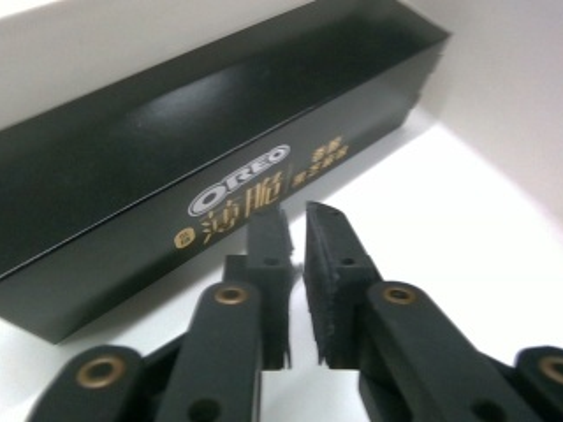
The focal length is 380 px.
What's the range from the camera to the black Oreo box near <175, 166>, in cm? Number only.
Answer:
11.4
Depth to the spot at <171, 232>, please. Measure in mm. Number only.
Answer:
130
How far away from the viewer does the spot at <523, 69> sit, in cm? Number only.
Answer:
16.3
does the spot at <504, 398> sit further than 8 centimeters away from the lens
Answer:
No
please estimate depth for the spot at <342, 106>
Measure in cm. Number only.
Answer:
14.5
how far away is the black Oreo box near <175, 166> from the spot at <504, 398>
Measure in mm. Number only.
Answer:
96
